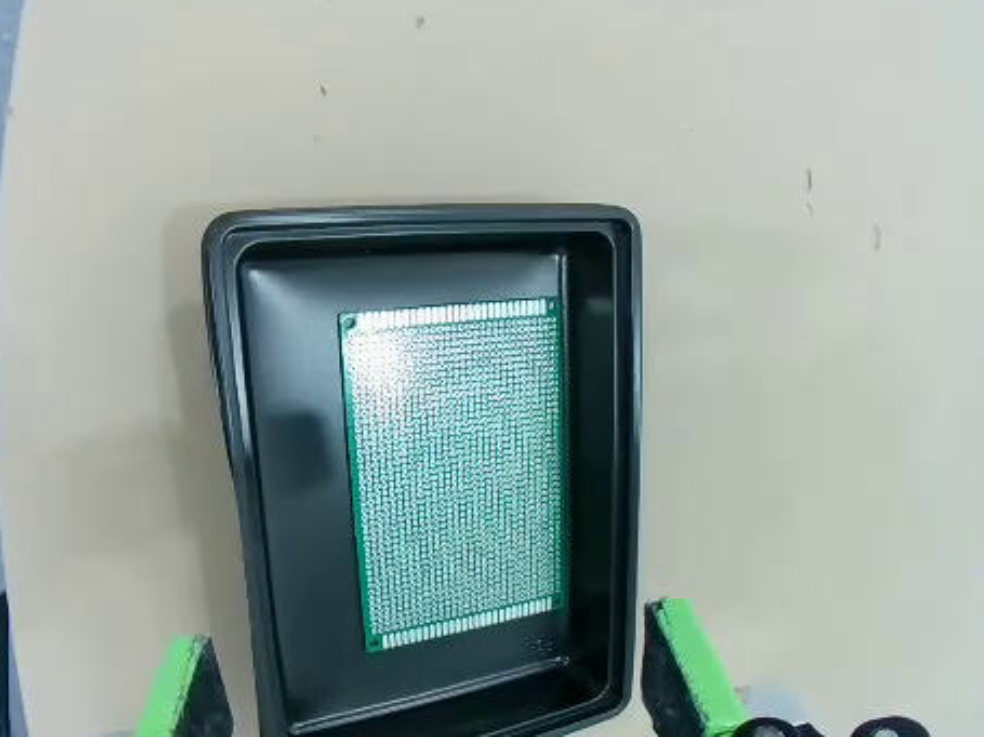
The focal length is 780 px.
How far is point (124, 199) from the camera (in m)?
0.215
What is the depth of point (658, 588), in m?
0.319
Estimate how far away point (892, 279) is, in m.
0.354
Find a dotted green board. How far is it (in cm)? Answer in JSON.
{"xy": [448, 385], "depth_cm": 26.5}
